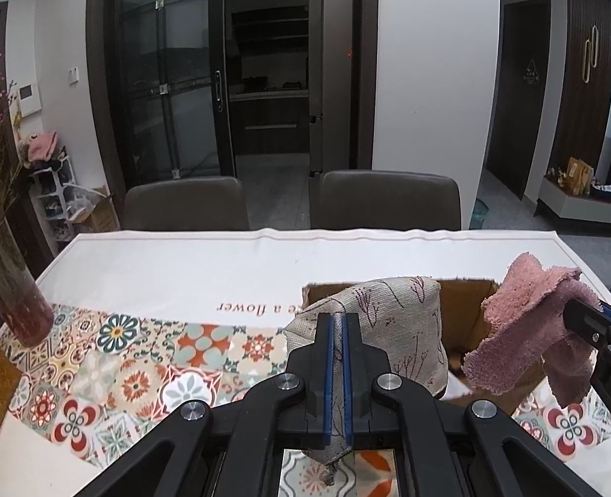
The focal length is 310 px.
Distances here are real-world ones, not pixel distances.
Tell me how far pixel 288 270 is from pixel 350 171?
1.033 feet

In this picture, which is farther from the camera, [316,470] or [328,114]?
[328,114]

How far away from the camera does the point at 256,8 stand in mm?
2567

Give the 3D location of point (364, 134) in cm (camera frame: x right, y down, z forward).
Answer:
(27.1, -54.1, 136.4)

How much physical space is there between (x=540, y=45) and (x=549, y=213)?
1.663 m

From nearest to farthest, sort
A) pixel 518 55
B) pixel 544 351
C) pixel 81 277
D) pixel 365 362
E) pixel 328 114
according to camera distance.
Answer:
pixel 365 362 < pixel 544 351 < pixel 81 277 < pixel 328 114 < pixel 518 55

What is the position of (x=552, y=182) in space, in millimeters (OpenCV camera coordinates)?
(2068, -566, 1916)

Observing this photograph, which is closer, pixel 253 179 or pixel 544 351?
pixel 544 351

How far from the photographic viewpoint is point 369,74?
1192 millimetres

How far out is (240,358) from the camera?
43.9 centimetres

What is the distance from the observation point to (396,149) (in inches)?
54.44

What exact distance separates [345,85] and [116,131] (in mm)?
1375

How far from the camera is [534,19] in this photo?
5.499 ft

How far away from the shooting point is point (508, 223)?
2.146 meters

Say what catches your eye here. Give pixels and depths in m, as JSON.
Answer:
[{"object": "tiled-print tablecloth", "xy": [152, 355], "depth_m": 0.440}, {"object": "beige pouch", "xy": [390, 319], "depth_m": 0.135}]

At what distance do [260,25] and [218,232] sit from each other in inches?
126.54

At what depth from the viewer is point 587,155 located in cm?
179.6

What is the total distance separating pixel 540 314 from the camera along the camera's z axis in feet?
0.452
